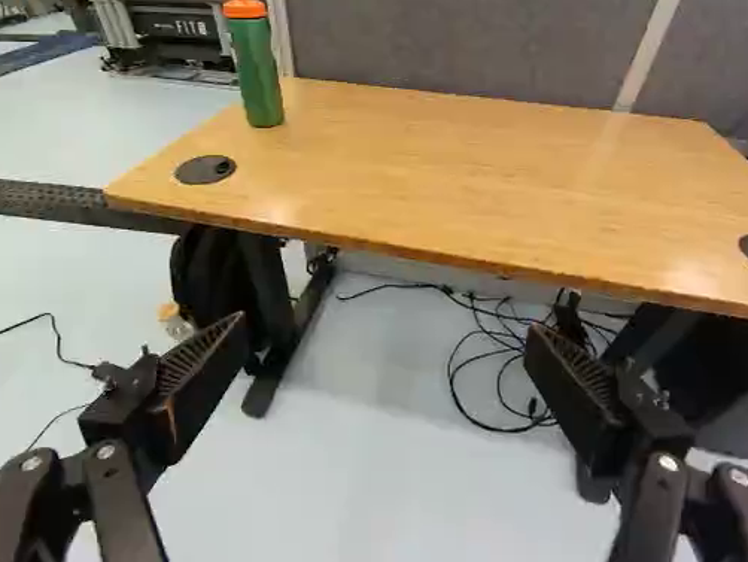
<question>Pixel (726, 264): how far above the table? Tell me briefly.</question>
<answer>Pixel (726, 264) is 0 mm above the table.</answer>
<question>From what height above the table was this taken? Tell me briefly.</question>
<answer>The camera is 316 mm above the table.</answer>
